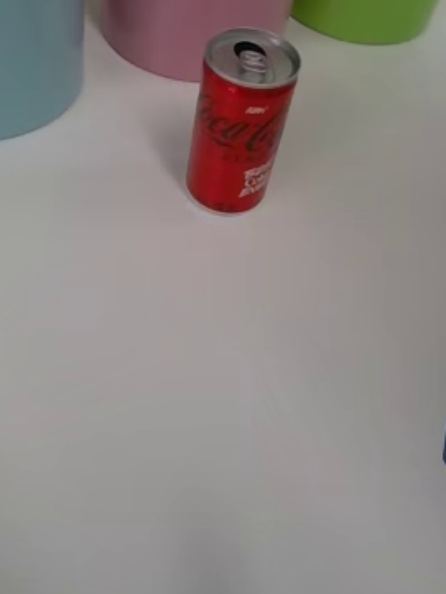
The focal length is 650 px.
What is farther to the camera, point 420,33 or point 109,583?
point 420,33

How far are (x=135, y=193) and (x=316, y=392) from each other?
0.17 metres

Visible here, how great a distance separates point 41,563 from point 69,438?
0.06 m

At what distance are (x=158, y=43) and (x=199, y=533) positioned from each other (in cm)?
33.5

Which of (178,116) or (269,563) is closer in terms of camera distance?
(269,563)

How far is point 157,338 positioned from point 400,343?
0.437 ft

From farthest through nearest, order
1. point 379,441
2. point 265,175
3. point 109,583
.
point 265,175 > point 379,441 > point 109,583

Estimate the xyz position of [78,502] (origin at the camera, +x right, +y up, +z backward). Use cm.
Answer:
(-6.3, -8.9, -28.7)

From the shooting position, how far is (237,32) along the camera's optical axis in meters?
0.35

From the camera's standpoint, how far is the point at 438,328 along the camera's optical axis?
1.206 ft

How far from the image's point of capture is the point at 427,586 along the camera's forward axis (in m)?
0.29

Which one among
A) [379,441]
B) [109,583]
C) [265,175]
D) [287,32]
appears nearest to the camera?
[109,583]

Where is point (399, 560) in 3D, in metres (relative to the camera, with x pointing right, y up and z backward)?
(0.077, -0.115, -0.291)

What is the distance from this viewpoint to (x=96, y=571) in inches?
10.69

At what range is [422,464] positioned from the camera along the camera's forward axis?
1.043 feet

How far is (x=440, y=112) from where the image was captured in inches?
19.52

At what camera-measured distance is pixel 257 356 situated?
1.123ft

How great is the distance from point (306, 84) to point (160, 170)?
0.15m

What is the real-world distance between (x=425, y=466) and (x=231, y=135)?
19.7 centimetres

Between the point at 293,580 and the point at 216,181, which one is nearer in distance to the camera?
the point at 293,580

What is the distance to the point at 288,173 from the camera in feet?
1.42

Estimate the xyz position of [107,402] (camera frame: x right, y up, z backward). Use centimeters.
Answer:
(-5.6, -5.1, -31.6)

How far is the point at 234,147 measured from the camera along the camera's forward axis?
1.173ft
